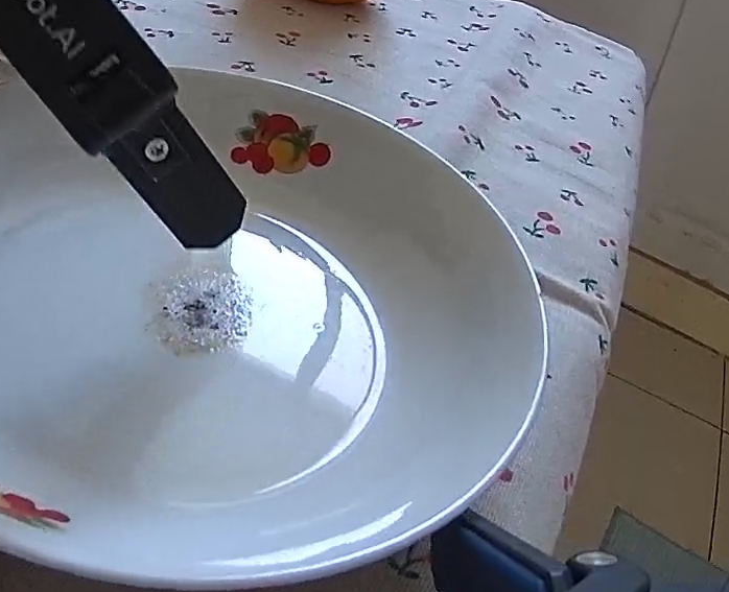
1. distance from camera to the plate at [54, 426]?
About 144 mm
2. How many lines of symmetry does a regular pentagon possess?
A regular pentagon possesses five lines of symmetry.
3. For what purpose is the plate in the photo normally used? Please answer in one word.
Serving
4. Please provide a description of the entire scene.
A white plate decorated with fruit motifs rests on a table covered by a pale cloth with a small red and green print. A black gripper part extends over the plate, above a patch of dark and glittery specks. A tiled floor is visible to the right of the table.
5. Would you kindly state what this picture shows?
The picture shows a black gripper part reaching over a speckled patch on a white, fruit-decorated plate set on a patterned tablecloth.
